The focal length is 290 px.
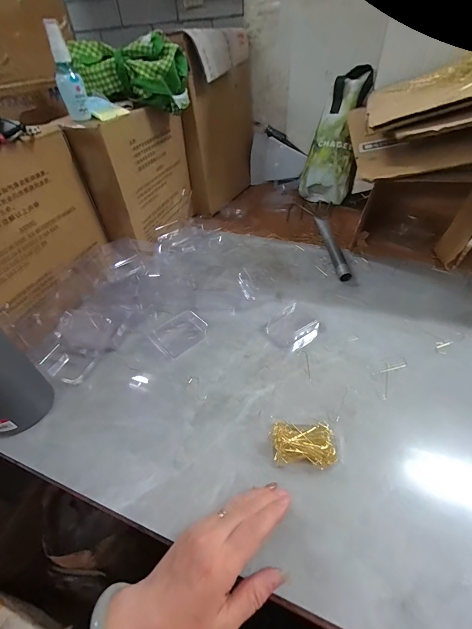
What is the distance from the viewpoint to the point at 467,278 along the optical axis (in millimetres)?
567

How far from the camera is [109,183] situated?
0.524 meters

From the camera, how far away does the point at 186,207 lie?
2.525 feet

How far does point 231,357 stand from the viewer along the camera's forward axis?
1.508 ft

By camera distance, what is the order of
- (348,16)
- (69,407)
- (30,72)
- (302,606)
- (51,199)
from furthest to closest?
(348,16) → (30,72) → (51,199) → (69,407) → (302,606)

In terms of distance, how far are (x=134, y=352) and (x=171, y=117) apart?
0.515 meters

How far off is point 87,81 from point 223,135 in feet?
1.162

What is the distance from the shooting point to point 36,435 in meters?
0.379

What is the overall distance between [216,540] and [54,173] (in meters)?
0.554

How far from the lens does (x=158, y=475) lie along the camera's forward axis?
33.7 centimetres

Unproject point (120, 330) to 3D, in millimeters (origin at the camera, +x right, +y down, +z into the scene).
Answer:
(-191, 27, 482)

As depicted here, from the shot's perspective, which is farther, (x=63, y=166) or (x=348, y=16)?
(x=348, y=16)

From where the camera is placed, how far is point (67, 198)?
502mm

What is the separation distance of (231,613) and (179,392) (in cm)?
23.7

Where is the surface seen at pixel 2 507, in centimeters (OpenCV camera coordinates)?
(-46.8, 38.8, 58.4)

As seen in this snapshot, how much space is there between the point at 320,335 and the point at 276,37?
85.4cm

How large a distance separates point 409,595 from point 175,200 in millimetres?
767

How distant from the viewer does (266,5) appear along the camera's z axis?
76.1cm

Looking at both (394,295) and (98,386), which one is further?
(394,295)

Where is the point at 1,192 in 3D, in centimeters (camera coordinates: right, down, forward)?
(-32.4, -16.8, 40.3)

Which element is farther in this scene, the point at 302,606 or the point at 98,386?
the point at 98,386

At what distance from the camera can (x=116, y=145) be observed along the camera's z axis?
19.64 inches

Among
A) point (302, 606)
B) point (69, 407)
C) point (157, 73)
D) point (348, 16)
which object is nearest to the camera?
point (302, 606)
